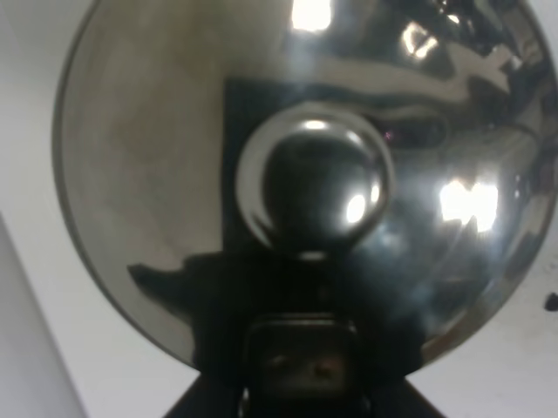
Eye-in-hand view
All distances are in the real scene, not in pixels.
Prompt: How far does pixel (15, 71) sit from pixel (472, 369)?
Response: The real-world distance between pixel (472, 369) and pixel (15, 71) is approximately 27.7 cm.

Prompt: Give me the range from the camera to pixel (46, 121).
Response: The range from the camera to pixel (46, 121) is 27.7 cm.

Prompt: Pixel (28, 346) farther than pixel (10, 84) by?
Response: The distance from the camera to pixel (28, 346) exceeds that to pixel (10, 84) by 10.3 cm.

